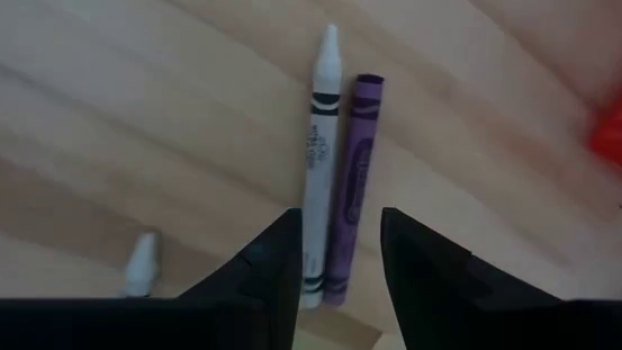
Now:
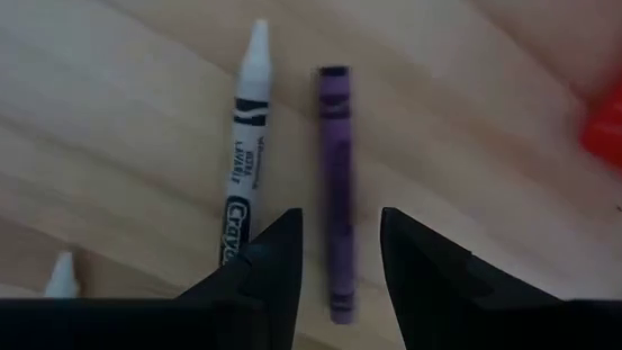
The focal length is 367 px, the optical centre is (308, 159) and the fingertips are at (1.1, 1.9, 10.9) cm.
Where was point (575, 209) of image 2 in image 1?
[582, 206]
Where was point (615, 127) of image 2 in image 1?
[619, 132]
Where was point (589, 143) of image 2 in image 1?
[597, 146]
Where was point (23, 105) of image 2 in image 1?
[111, 100]
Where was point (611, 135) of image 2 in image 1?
[618, 140]
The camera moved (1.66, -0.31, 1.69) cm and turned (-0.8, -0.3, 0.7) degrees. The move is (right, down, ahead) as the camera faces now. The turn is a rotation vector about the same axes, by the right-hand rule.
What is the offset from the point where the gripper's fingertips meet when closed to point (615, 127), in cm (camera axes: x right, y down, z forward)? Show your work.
Same point in image 1: (619, 132)
Lens distortion: small
Without the rotation = (619, 132) rotated by (0.8, 0.3, -0.7) degrees = (622, 123)
Parallax in x = 622 − 615 = 7 px, too small to triangulate
Depth by eye ≈ 11.0 cm
Right of the camera = (x − centre x) × depth / focal length = (615 − 308) × 11.0 / 367 = 9.2 cm
Down from the camera = (y − centre y) × depth / focal length = (127 − 159) × 11.0 / 367 = -1.0 cm
Offset = (right, down, depth) − fingertips = (9.2, -1.0, 11.0) − (1.1, 1.9, 10.9) = (8.1, -2.9, 0.1) cm
Between the fingers? no
